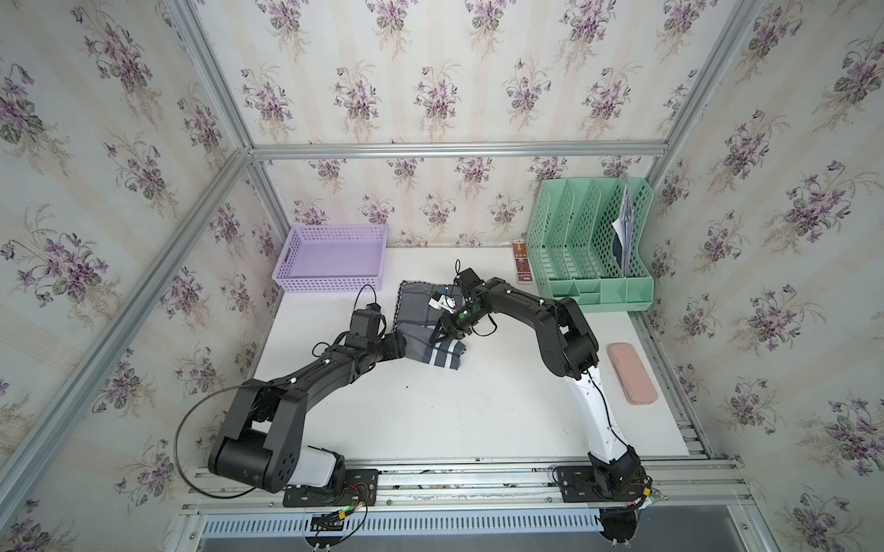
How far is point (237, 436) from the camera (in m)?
0.436
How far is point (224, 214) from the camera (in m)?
0.892
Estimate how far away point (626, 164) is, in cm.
104.0
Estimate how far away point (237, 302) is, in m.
0.945
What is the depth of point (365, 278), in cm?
105.3
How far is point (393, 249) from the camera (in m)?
1.252
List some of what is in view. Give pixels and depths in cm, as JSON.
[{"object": "purple perforated plastic basket", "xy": [311, 255], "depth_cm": 122.3}, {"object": "white papers in organizer", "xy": [623, 226], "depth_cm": 93.1}, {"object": "green plastic file organizer", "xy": [588, 239], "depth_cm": 109.7}, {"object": "pink flat case", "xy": [639, 389], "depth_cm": 87.4}]
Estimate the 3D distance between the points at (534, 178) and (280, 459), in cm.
98.7
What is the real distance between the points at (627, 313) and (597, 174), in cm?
45.2
